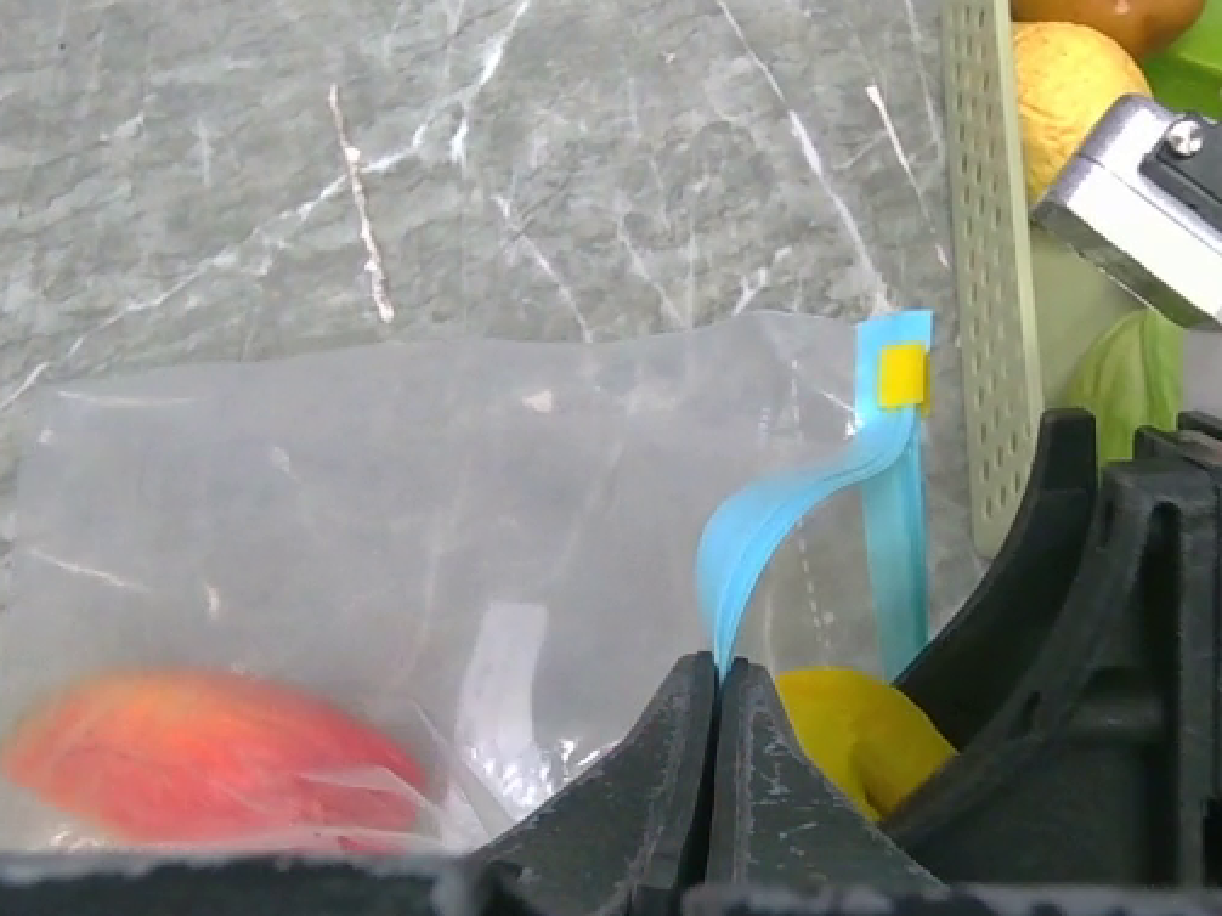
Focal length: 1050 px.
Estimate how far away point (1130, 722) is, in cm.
15.7
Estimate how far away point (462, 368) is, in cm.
39.6
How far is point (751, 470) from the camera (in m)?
0.41
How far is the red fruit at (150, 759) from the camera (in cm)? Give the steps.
Physical span ~ 13.1 cm
Edges: (1, 759), (414, 759)
Span in the image = 414 - 1 = 413 px
Depth = focal length * physical span / span in the image = 1050 * 13.1 / 413 = 33.3 cm
